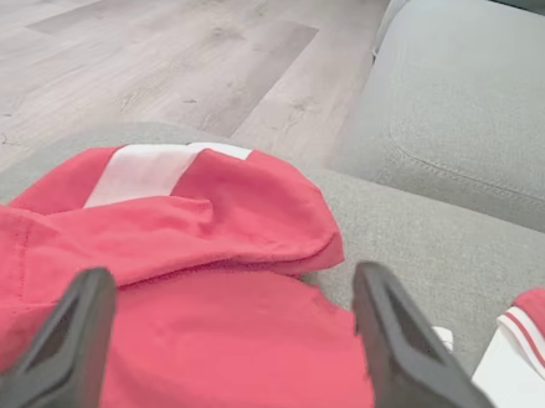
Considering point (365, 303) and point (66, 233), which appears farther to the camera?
point (66, 233)

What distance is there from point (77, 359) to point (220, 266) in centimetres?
18.6

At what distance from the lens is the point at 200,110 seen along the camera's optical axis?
1.461m

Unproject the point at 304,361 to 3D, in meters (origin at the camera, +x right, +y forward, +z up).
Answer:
(0.013, 0.255, -0.067)

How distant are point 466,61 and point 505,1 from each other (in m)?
0.782

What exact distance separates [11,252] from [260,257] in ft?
0.358

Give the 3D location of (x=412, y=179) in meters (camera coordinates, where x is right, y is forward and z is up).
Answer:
(0.146, 0.648, 0.025)

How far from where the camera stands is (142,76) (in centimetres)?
158.2

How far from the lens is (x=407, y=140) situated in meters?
0.679

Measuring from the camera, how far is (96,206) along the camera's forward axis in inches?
11.81

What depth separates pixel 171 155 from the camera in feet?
1.049

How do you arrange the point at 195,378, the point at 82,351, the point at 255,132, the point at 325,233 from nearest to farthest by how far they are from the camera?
the point at 82,351, the point at 195,378, the point at 325,233, the point at 255,132

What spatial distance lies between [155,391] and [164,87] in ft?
4.544

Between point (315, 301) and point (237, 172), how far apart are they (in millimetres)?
78

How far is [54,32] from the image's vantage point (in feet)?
5.611

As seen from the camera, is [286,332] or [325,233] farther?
[325,233]

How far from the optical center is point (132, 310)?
0.793 ft

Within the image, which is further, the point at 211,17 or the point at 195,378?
the point at 211,17

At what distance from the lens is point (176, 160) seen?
0.320m

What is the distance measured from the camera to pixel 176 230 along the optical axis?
28.4cm

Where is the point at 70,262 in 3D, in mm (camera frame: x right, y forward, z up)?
(-87, 256, -25)

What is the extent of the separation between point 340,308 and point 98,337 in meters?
0.230

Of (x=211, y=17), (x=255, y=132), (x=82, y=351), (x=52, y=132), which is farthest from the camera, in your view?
(x=211, y=17)
